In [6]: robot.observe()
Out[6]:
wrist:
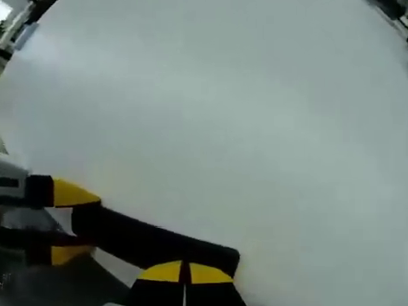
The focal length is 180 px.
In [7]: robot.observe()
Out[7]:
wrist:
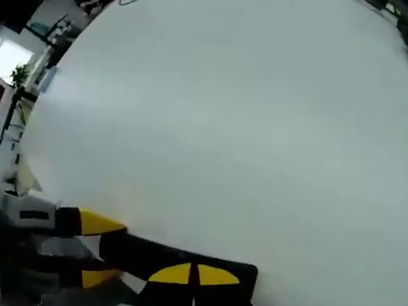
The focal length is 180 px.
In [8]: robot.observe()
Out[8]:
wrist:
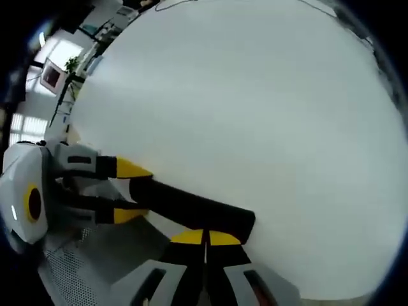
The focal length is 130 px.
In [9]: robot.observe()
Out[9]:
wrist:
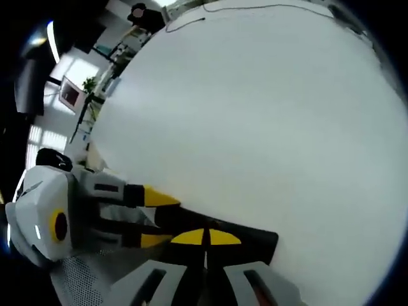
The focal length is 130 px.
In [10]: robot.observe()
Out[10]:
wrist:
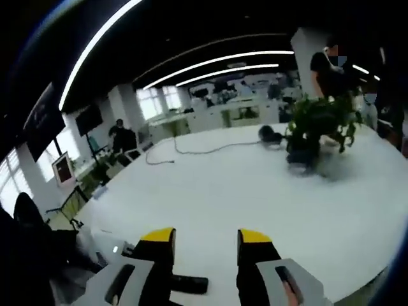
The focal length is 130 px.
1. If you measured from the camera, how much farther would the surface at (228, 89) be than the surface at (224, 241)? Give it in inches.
About 158.8 inches.
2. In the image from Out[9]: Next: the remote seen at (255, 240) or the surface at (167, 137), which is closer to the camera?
The remote seen at (255, 240).
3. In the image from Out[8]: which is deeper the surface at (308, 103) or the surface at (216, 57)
The surface at (216, 57).
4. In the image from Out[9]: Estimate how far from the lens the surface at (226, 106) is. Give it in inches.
About 6.4 inches.
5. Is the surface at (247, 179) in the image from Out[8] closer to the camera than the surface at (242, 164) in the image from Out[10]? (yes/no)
Yes.
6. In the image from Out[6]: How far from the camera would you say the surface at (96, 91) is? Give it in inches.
About 6.6 inches.
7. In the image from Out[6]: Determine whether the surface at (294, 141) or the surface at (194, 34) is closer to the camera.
The surface at (294, 141).
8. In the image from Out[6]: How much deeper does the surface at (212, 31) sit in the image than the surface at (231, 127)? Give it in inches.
About 1.0 inches.
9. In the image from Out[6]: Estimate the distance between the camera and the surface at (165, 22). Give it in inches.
About 7.0 inches.
